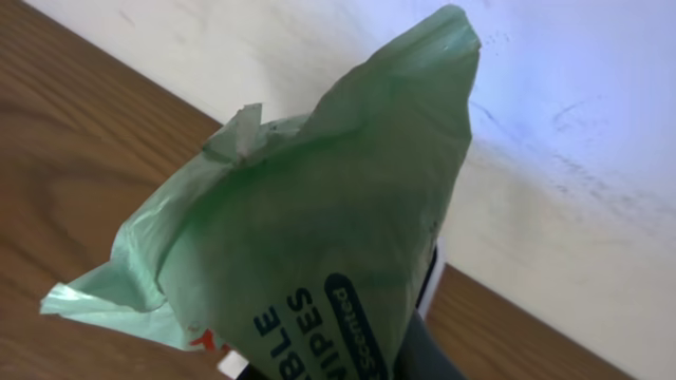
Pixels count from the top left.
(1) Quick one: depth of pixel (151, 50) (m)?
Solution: 0.24 m.
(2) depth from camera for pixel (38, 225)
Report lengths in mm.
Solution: 201 mm.
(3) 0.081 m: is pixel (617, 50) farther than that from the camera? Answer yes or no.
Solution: Yes.
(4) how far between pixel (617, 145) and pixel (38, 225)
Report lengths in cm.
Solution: 32 cm.
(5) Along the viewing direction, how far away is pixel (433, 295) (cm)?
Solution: 29 cm.
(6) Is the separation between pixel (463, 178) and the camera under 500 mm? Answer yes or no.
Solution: Yes.
